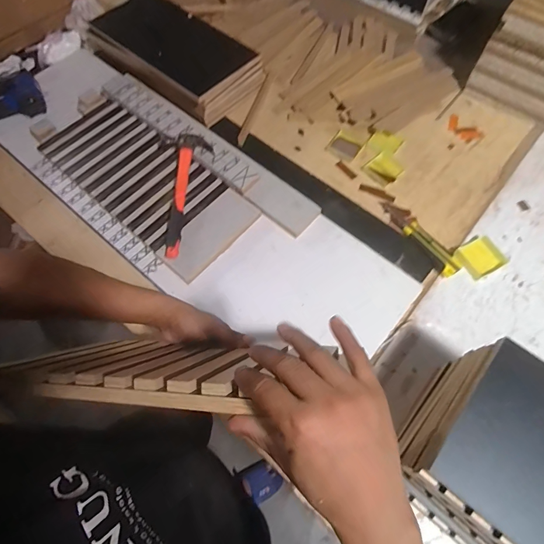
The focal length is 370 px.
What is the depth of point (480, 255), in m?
0.660
